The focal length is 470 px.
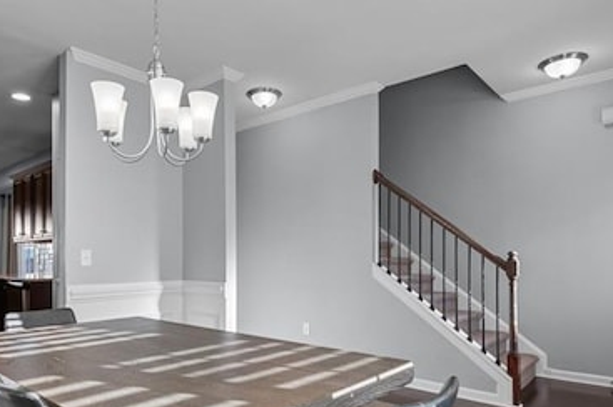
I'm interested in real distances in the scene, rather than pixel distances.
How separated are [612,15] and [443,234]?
231 centimetres

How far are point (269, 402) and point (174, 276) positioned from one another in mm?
3078

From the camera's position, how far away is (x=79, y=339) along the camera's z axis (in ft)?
6.80

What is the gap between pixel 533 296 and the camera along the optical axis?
15.0 ft

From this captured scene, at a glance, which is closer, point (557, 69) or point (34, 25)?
point (34, 25)

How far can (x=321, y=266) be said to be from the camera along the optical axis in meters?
4.76

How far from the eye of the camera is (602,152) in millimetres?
4390

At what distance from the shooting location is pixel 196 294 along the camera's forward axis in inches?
159

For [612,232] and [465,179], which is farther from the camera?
[465,179]

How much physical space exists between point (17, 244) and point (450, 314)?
662 centimetres

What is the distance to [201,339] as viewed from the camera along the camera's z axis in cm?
215

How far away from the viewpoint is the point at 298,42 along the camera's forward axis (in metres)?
3.68

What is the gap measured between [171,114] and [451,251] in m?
3.90

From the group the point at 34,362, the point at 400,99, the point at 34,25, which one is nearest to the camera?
the point at 34,362

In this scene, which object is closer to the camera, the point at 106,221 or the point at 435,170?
the point at 106,221

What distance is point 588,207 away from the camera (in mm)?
4406

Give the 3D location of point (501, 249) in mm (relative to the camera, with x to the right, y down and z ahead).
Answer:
(1923, 483, 4824)

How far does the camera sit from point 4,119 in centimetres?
521

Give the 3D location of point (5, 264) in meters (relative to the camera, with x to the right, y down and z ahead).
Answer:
(-5.72, 1.17, 8.44)

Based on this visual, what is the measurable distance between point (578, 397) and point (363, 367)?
3063 millimetres

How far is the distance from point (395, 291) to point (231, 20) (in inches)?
102

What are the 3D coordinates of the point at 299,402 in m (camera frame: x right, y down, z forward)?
(-0.02, 0.55, 1.24)

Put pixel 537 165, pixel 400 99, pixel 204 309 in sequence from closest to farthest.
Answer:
1. pixel 204 309
2. pixel 537 165
3. pixel 400 99
